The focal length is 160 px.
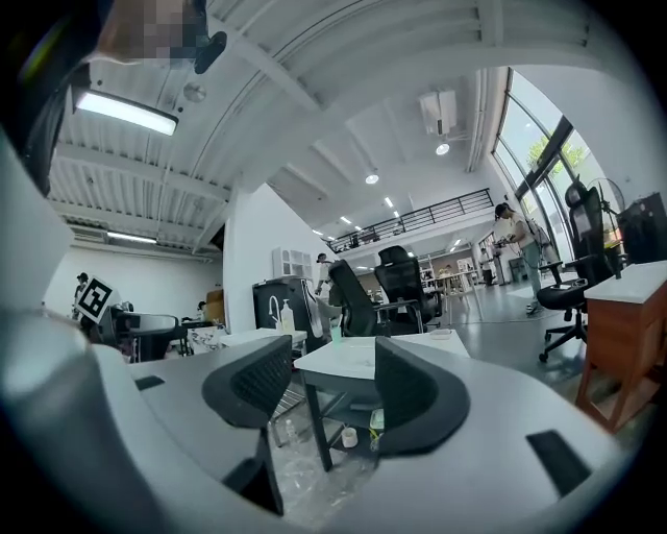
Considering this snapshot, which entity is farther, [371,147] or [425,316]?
[371,147]

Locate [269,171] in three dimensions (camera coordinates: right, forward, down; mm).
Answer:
(-788, 1686, -1110)

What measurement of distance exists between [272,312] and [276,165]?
1627mm

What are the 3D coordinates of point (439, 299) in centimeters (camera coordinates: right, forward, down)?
(106.9, 141.2, 37.8)

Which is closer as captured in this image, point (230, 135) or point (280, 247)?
point (230, 135)

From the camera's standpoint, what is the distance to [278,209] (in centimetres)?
368.2

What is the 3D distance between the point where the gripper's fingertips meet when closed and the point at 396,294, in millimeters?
1603

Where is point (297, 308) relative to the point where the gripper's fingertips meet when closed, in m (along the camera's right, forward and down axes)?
(-0.407, 1.609, 0.460)

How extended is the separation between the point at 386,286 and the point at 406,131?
5487 mm

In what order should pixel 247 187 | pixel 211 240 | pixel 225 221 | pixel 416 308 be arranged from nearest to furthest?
1. pixel 416 308
2. pixel 247 187
3. pixel 225 221
4. pixel 211 240

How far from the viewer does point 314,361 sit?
2.108ft

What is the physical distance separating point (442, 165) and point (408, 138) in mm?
1803

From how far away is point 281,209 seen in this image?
3.769m

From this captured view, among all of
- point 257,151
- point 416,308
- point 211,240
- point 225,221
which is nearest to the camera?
point 416,308

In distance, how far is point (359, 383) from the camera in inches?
18.63

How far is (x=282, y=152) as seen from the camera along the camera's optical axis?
150.3cm

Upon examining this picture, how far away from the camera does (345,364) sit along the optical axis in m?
0.575

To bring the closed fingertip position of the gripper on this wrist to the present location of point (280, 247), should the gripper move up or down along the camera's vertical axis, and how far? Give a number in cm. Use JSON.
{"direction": "up", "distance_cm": 36.6}

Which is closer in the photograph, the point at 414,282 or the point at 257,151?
the point at 414,282

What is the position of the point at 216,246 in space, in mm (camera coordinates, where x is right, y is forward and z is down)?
(-3037, 3503, -414)

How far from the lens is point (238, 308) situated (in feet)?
5.226

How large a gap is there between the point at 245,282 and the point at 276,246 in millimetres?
1719

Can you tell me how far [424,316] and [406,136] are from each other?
19.096 feet

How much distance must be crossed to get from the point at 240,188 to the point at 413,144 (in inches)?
230.50

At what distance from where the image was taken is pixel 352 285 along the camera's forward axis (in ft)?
3.305

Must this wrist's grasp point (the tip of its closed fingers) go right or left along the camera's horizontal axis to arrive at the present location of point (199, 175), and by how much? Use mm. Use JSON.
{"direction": "left", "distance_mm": 1932}

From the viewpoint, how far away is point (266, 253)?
10.046 feet
